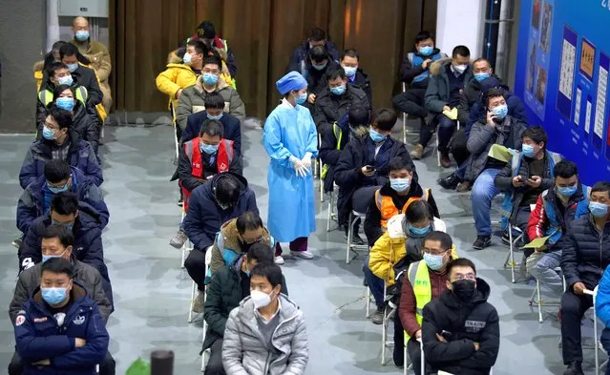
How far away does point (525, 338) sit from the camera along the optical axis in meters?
15.2

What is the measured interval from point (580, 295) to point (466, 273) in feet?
6.45

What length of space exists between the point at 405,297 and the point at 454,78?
348 inches

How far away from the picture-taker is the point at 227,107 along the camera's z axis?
20.0 meters

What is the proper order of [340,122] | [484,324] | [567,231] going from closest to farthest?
[484,324] → [567,231] → [340,122]

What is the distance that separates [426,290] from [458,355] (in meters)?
0.89

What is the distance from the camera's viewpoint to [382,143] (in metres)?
17.1

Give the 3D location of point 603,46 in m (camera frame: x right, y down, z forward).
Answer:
(2.41, -1.14, 17.19)

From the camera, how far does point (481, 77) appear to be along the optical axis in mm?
20409

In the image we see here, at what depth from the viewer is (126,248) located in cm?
1796

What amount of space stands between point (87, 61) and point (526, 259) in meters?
7.68

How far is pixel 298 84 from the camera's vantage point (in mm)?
16971

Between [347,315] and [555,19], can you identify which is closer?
[347,315]

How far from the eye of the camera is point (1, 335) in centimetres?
1467

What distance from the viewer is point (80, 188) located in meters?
15.1

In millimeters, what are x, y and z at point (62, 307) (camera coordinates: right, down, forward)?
(-1353, 671, 11876)

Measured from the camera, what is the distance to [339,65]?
21.3 m

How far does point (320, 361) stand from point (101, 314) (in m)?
2.28

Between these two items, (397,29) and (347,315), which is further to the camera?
(397,29)

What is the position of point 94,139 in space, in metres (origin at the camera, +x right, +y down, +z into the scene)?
(-1.89, -0.43, 19.06)

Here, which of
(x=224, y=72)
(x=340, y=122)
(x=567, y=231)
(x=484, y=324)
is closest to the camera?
(x=484, y=324)

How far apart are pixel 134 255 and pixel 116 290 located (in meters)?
1.36

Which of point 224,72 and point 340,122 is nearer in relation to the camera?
point 340,122
